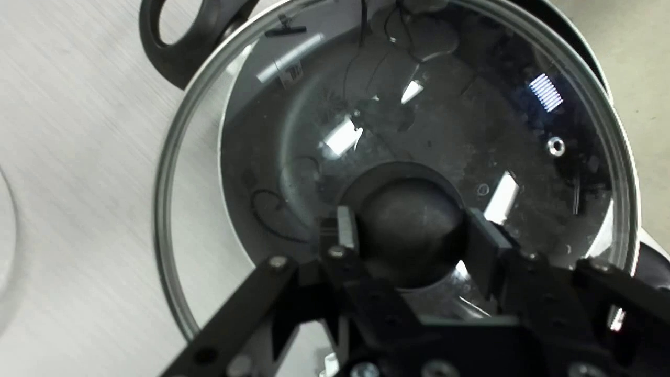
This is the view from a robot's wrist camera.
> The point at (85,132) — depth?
36 cm.
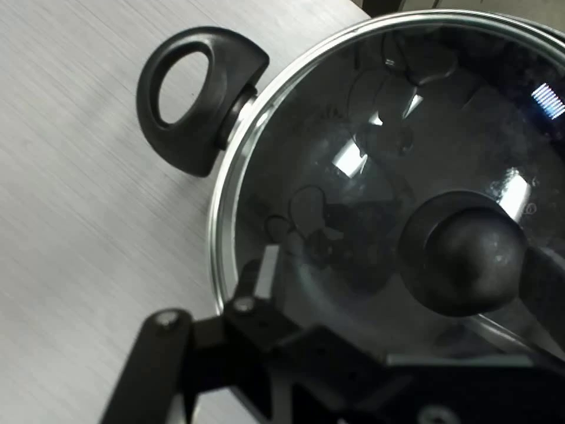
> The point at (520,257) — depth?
18 cm.
